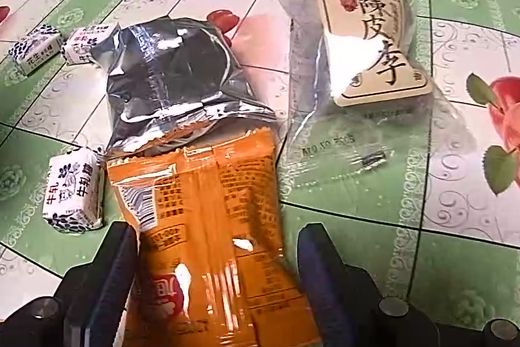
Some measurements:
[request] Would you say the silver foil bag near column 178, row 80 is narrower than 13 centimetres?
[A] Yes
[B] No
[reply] A
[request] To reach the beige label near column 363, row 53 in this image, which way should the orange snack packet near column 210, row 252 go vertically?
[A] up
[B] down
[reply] A
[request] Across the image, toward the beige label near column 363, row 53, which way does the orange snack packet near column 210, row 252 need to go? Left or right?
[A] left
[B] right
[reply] B
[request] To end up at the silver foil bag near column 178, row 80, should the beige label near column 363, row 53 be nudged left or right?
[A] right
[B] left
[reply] B
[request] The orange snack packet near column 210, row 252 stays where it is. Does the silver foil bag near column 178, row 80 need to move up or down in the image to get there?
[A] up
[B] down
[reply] B
